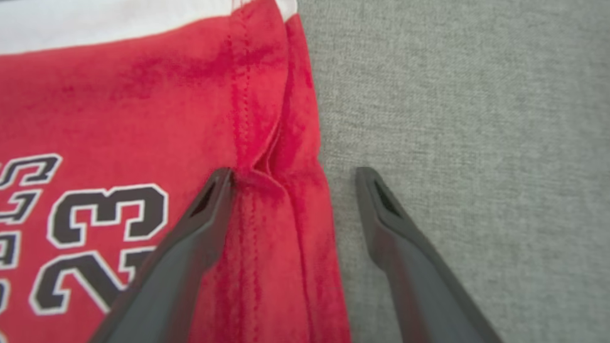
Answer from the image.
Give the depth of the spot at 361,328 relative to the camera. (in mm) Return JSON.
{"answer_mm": 86}
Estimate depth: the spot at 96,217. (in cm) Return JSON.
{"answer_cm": 8.6}
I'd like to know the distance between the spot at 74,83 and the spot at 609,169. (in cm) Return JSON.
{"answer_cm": 18.3}
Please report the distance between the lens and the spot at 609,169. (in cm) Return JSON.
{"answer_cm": 10.5}
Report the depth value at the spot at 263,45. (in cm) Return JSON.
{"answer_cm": 10.6}
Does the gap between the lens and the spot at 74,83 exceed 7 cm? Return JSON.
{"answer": true}
